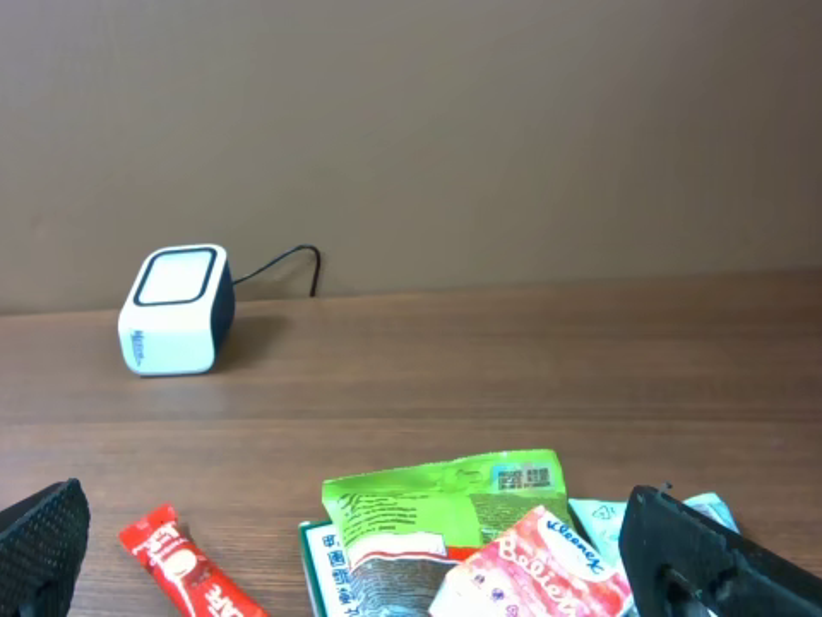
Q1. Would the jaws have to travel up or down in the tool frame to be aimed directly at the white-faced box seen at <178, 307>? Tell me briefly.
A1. Shift down.

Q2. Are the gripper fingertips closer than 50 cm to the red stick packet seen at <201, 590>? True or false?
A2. true

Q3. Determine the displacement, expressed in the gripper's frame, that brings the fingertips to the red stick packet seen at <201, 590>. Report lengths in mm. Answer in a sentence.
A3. It's 79 mm to the left, 179 mm down and 125 mm forward.

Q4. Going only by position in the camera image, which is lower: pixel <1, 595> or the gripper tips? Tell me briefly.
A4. In the camera image, pixel <1, 595> appears lower than the gripper tips.

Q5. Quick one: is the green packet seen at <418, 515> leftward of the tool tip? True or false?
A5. false

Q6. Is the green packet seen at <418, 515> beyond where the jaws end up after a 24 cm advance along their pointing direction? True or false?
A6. false

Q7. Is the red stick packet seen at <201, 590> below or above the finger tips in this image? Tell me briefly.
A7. The red stick packet seen at <201, 590> appears below the finger tips in the image.

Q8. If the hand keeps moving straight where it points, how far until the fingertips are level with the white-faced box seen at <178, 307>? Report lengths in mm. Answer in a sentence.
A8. Ignoring sideways offset, the white-faced box seen at <178, 307> is ahead of the fingertips along the gripper's axis by 385 mm.

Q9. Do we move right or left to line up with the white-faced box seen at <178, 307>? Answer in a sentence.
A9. The side of the gripper that the white-faced box seen at <178, 307> is on is the left.

